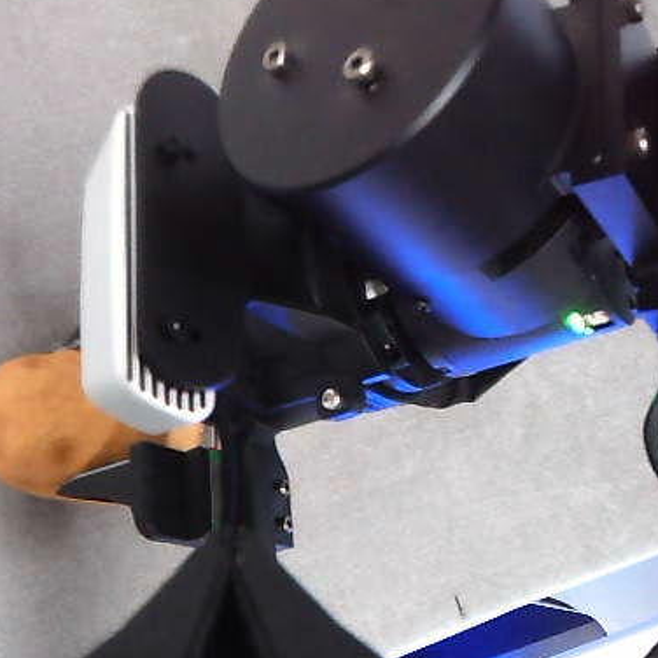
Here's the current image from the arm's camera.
I need to move sideways to line up with the potato seen at (27, 433), and the move is 0.077 m to the left.
